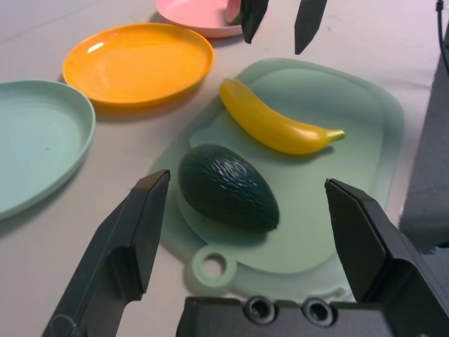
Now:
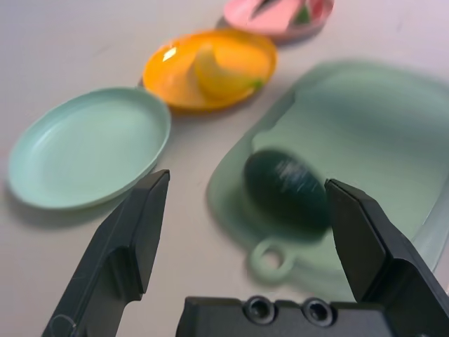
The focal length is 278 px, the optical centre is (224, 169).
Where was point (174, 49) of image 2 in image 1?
[101, 42]
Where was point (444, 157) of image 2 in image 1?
[374, 151]
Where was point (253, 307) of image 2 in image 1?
on the gripper
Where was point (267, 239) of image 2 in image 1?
[206, 246]
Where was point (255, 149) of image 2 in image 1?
[192, 147]
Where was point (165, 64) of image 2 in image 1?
[90, 58]
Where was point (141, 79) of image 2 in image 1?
[61, 73]
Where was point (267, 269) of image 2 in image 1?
[210, 278]
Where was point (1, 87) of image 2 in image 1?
out of view
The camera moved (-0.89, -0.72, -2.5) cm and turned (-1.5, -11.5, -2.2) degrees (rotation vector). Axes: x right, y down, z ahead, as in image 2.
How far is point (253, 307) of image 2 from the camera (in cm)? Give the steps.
In image 1: it moves with the camera, so can't triangulate
Depth ≈ 6.0 cm
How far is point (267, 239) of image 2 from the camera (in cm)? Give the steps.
In image 1: (206, 246)
Lens distortion: small
Without the rotation = (206, 246) rotated by (1.5, 11.5, 2.2) degrees = (259, 239)
Parallax in x = 259 - 267 = -8 px, too small to triangulate
Depth ≈ 25.6 cm
